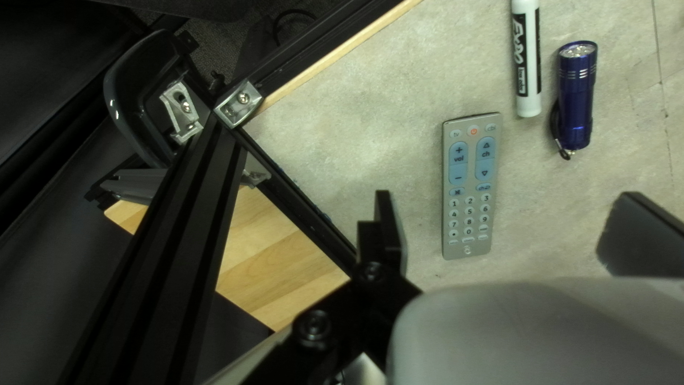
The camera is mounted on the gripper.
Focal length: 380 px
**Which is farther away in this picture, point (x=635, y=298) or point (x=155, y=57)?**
point (x=155, y=57)

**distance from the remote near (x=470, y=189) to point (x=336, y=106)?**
roughly 5.5 inches

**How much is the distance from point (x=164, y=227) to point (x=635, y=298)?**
roughly 6.9 inches

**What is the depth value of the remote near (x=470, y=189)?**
roughly 13.2 inches

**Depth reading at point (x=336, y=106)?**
roughly 11.9 inches

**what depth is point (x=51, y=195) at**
roughly 21.5 inches

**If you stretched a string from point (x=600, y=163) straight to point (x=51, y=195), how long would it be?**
roughly 27.2 inches

